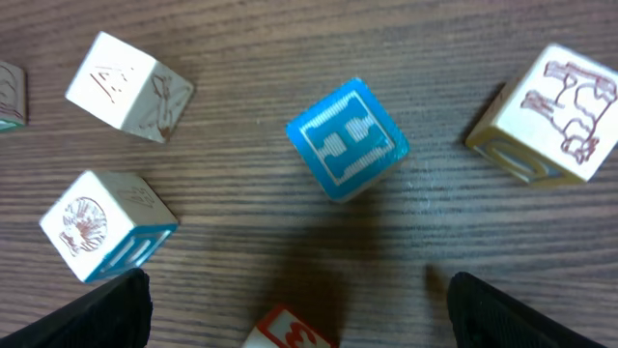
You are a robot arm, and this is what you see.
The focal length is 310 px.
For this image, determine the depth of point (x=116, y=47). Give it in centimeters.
12.4 centimetres, roughly.
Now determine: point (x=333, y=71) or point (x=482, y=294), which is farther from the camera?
Point (x=333, y=71) is further away.
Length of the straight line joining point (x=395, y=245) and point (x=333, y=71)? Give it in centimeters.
Close to 7.8 centimetres.
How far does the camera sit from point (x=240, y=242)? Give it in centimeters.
Its depth is about 13.7 centimetres.
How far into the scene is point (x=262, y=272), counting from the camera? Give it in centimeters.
The camera is 13.3 centimetres from point (x=262, y=272).
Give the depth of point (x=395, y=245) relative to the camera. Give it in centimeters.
Approximately 12.5 centimetres.
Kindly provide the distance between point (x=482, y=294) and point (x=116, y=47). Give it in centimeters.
Best guess: 15.2 centimetres.
